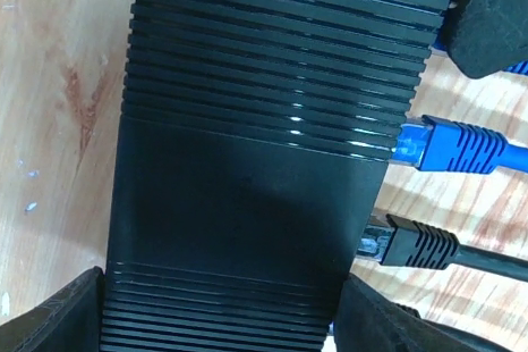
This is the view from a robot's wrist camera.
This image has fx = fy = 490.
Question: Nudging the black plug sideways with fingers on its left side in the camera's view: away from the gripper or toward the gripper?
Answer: away from the gripper

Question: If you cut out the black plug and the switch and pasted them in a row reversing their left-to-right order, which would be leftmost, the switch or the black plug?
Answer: the black plug

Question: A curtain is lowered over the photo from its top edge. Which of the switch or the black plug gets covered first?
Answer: the switch

